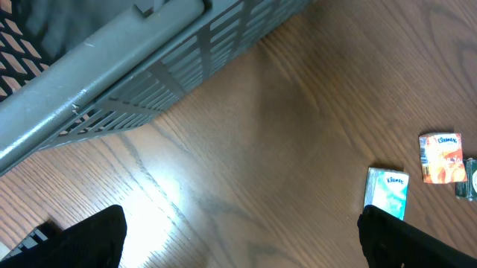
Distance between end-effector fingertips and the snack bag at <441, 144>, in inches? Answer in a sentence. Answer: The snack bag at <441, 144> lies roughly 15.6 in from the fingertips.
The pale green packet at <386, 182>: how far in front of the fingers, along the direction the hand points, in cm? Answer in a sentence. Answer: The pale green packet at <386, 182> lies ahead of the gripper tips, along the gripper axis, by 20.9 cm.
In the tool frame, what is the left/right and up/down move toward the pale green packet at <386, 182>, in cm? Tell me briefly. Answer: Move the gripper 21.0 cm right and 14.0 cm down.
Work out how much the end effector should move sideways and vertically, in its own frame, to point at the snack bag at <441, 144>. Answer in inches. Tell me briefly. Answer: You'd move 11.7 in right and 3.8 in down.
